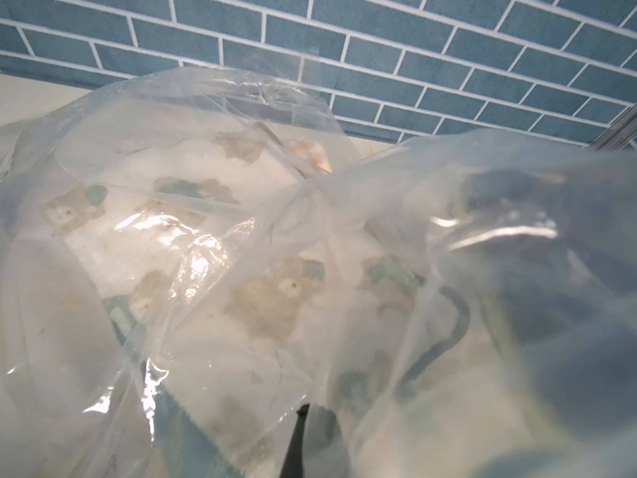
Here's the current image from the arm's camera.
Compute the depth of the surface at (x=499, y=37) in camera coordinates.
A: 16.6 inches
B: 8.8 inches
A
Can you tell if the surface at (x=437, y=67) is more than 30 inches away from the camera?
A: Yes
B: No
B
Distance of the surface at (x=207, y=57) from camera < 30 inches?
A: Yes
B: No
A
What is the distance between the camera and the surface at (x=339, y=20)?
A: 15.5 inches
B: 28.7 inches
A
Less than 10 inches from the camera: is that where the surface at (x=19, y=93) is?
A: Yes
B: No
B
